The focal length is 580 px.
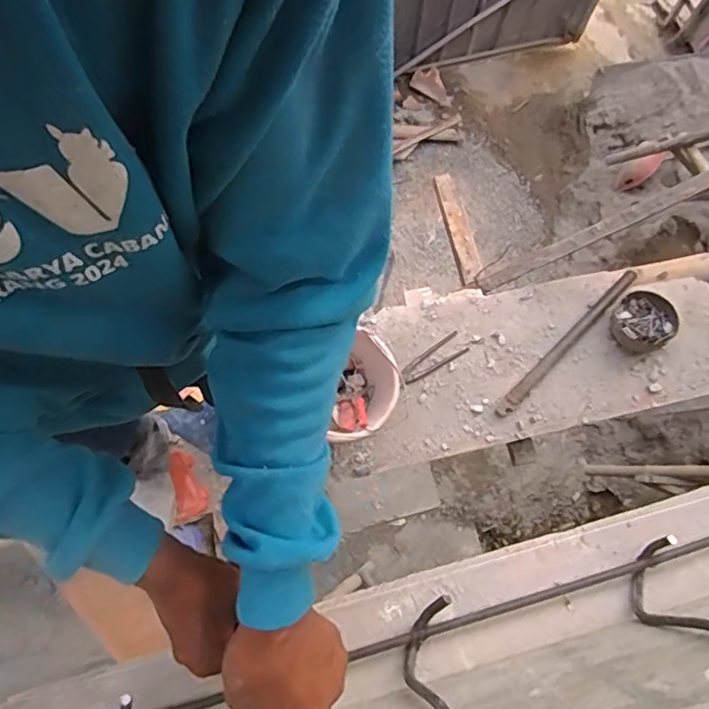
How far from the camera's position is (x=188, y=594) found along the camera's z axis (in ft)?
1.34

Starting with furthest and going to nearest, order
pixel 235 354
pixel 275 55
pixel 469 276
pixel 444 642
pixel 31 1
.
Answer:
pixel 469 276
pixel 444 642
pixel 235 354
pixel 275 55
pixel 31 1

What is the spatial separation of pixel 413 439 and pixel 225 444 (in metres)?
0.96

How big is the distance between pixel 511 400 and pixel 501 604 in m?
0.84

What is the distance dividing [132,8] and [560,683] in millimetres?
459

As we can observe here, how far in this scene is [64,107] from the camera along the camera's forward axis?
18.5 cm

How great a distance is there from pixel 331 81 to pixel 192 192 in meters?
0.08

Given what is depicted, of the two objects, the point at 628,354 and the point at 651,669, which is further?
the point at 628,354

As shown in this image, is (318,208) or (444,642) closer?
(318,208)

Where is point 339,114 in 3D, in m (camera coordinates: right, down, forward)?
(-0.007, -0.110, 0.266)

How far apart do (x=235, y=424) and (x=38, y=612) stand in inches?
55.16

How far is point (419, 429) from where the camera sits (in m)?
1.31

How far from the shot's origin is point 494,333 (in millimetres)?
1363

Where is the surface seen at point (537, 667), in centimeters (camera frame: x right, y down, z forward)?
(14.0, 24.0, 44.7)

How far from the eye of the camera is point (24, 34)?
16.2cm

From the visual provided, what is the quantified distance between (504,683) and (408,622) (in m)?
0.10

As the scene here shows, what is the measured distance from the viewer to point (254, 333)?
0.35 m

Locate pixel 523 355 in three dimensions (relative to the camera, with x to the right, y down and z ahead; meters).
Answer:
(0.390, 0.003, 1.349)

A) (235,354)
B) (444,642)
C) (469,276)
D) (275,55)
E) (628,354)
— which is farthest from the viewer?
(469,276)

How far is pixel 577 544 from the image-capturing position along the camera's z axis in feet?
1.81

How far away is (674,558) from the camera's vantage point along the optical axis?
20.69 inches

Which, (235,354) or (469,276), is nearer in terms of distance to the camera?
(235,354)

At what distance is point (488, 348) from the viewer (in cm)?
135.8
